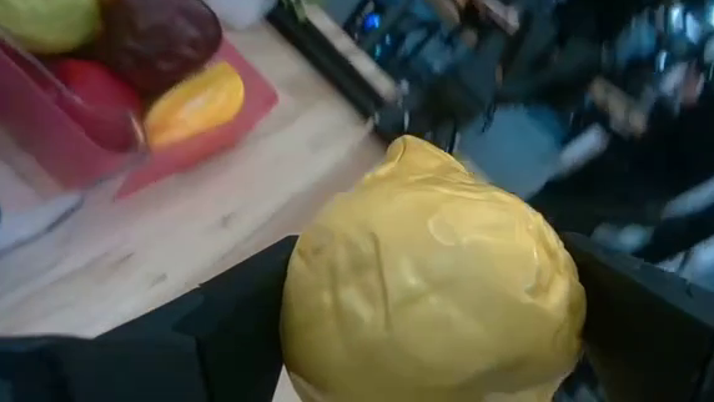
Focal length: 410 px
> how long the red fruit at pixel [107, 104] in real life
(in cm)
7.7 cm
> What's the depth of the red fruit at pixel [107, 104] in this frame in cm?
26.8 cm
